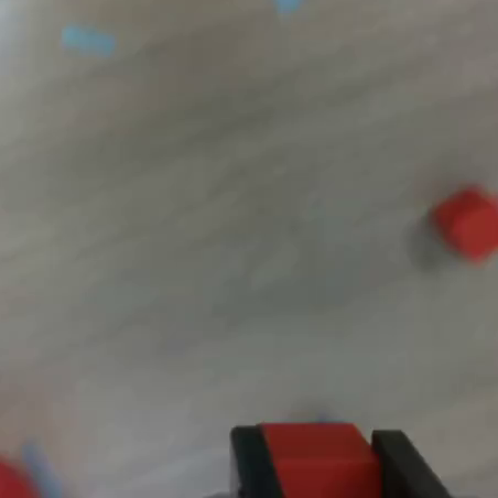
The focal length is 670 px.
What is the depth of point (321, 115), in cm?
32.8
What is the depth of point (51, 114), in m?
0.320
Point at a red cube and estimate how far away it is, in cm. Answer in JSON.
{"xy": [473, 222], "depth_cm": 32.1}
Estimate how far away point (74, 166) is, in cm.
32.9
